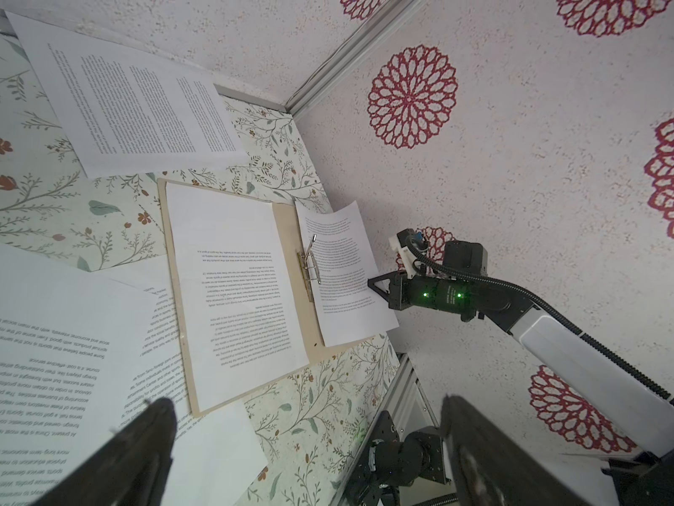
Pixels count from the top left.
Checking: how far is the spot at pixel x=295, y=331 from my camera right now? Give it in centimeters. No need to be exact.
Approximately 50cm.

Which of the spot at pixel x=318, y=462 or the spot at pixel x=439, y=343 is the shorter distance from the camera?
The spot at pixel x=318, y=462.

How much farther away does the spot at pixel x=472, y=63 sit than the spot at pixel x=196, y=111? Give it in centimeters. No need to be exact.
Approximately 13cm.

Depth to the spot at pixel x=78, y=470, please. Give it in centimeters. No need to be exact.
Approximately 6cm.

Distance of the spot at pixel x=44, y=461 from the lens? Give it in centimeters. No need to be exact.
Approximately 22cm.

